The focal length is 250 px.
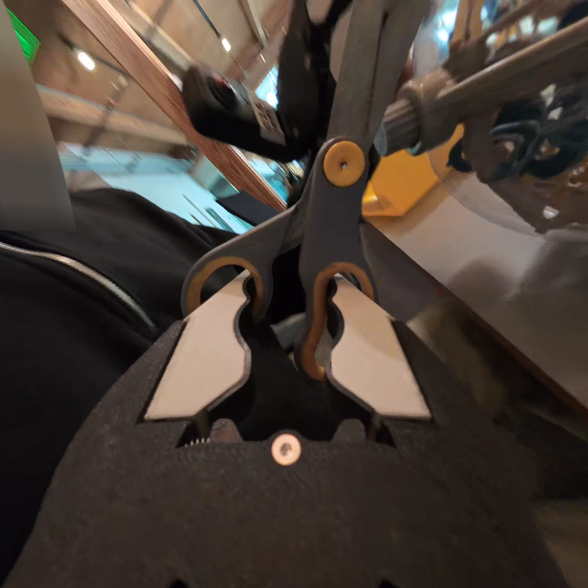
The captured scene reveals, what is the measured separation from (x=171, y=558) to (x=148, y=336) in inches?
8.94

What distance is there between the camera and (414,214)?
0.39m

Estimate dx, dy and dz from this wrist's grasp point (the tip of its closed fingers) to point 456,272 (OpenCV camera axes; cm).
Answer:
(15.2, -0.6, 7.9)

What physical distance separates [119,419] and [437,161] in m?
0.22

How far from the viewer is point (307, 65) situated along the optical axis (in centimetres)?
17.9

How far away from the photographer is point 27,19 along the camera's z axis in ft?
7.10

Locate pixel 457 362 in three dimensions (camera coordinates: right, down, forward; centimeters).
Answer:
(21.3, 8.9, 32.0)

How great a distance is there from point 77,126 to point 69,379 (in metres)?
4.81

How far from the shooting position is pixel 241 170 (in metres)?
1.76

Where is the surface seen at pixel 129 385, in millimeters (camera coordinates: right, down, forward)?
(-47, 26, 70)

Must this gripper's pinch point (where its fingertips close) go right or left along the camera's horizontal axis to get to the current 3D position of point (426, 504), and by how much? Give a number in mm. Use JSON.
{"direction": "right", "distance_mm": 24}

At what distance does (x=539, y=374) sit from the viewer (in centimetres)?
13.7

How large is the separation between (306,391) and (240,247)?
20.8 cm

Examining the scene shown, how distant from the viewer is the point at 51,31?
2.37m

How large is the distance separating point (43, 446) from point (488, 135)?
0.30 metres

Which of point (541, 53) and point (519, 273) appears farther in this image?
point (519, 273)

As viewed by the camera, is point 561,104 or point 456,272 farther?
point 456,272

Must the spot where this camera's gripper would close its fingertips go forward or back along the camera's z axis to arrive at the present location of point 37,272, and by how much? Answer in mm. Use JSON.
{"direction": "forward", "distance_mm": 51}

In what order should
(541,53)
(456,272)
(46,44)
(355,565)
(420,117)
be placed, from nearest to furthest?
(355,565)
(541,53)
(420,117)
(456,272)
(46,44)

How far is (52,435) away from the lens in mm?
156

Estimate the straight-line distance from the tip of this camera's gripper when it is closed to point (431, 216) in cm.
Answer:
28.4

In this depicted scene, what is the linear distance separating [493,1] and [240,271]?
30.8cm

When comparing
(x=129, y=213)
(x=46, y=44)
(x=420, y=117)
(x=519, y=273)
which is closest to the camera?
(x=420, y=117)

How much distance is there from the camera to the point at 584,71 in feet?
0.28

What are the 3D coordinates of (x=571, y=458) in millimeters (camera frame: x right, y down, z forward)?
(121, 72, 108)

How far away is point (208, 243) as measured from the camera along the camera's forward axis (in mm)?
363

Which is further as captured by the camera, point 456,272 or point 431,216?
point 431,216
